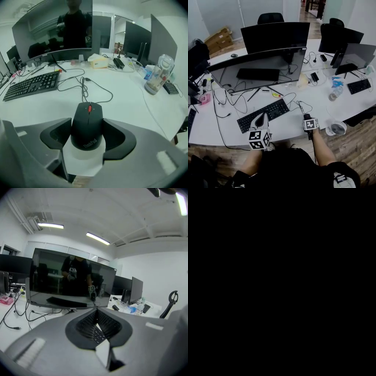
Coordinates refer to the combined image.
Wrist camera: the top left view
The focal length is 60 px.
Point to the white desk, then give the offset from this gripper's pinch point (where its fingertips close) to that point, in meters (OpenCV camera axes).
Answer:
[125, 99], offset (0.133, -0.031, 0.088)

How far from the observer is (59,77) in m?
0.25

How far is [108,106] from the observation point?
170 mm

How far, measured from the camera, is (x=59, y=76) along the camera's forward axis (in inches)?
9.90

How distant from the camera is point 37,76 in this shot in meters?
0.22

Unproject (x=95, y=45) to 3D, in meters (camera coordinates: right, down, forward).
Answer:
(0.023, -0.365, 0.339)

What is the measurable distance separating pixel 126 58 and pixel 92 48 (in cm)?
38.7

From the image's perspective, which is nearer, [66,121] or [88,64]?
[66,121]

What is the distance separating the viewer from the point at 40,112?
125 mm

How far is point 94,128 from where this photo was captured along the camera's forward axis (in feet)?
0.29

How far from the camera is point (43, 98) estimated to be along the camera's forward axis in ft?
0.52

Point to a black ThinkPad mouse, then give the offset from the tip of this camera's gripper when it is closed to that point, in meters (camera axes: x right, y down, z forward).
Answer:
(86, 124), offset (0.006, 0.004, -0.018)

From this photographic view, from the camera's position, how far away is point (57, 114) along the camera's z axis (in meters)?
0.14

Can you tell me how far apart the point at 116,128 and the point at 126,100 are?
6.02 inches

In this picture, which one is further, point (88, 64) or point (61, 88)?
point (88, 64)

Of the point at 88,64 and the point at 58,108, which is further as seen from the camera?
the point at 88,64

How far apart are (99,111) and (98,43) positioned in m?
0.47

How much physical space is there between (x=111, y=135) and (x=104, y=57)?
1.217 ft

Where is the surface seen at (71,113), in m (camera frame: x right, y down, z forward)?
(-0.063, 0.056, 0.142)
